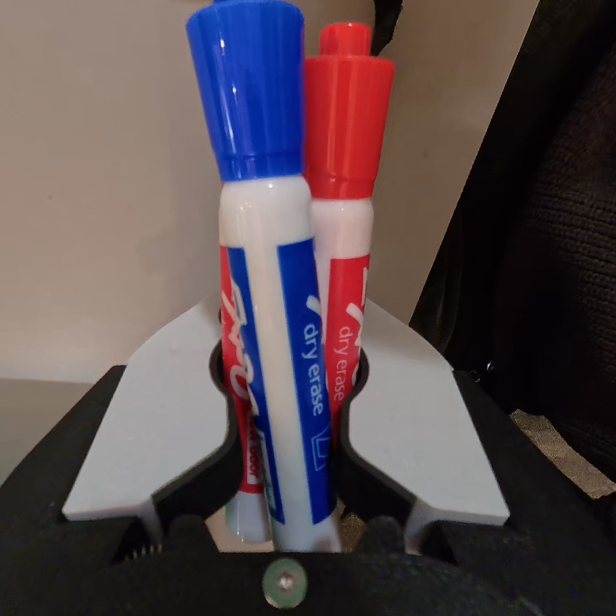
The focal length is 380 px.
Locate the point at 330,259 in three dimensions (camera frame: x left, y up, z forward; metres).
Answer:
(-0.004, 0.010, 0.079)

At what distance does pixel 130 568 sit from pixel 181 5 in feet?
0.60

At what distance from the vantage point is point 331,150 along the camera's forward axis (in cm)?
7.1

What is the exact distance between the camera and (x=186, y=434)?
7.4 cm

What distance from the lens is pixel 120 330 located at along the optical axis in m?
0.18

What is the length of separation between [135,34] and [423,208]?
0.15m

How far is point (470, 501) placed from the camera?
64 millimetres

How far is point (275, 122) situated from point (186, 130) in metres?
0.12

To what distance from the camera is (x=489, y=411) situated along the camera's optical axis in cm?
8.3

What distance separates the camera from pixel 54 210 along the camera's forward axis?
0.525 ft

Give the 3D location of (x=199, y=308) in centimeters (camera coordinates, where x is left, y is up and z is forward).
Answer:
(3.4, 0.0, 11.5)

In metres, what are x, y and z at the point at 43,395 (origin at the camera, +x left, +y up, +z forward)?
(0.137, -0.045, 0.186)

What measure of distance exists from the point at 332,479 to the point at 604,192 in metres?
0.23

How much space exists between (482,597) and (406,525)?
0.02m

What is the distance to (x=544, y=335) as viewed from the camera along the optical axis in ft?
0.81

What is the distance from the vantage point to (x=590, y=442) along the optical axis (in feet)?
0.77

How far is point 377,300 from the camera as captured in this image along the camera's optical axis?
214mm

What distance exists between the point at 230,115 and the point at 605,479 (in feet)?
1.33
